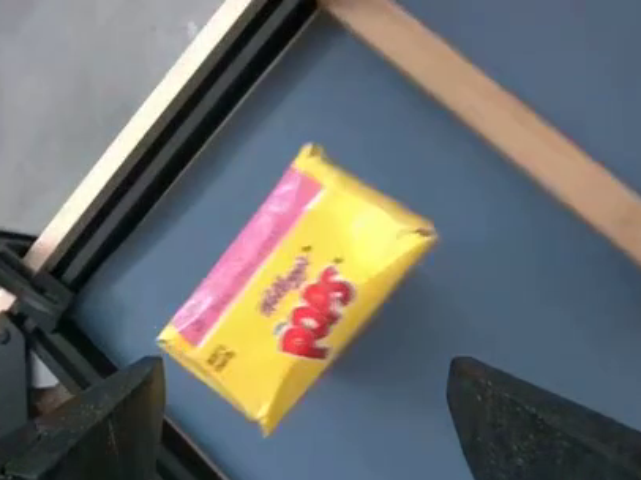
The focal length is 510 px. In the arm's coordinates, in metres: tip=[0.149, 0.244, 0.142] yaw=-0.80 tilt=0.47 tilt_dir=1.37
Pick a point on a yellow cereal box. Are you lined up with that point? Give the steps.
Yellow cereal box: pixel (322, 253)
Going straight down, the gripper lands at: (325, 367)
Offset right in the picture ≈ 0.001 m
Offset up in the picture ≈ 0.028 m
Picture right, in the arm's axes = (cos(yaw), sin(yaw)) = (cos(-0.80), sin(-0.80)) = (0.697, -0.717)
Picture up, in the arm's axes = (-sin(yaw), cos(yaw)) = (0.717, 0.697)
Move = offset right × picture right + offset up × picture up = 0.001 × (0.697, -0.717) + 0.028 × (0.717, 0.697) = (0.021, 0.019) m
Target = tip + move = (0.149, 0.244) + (0.021, 0.019) = (0.170, 0.263) m
Distance to move = √(0.021² + 0.019²) = 0.028 m
Lined up (within 0.02 m)? 0.028 ≥ 0.02, so no
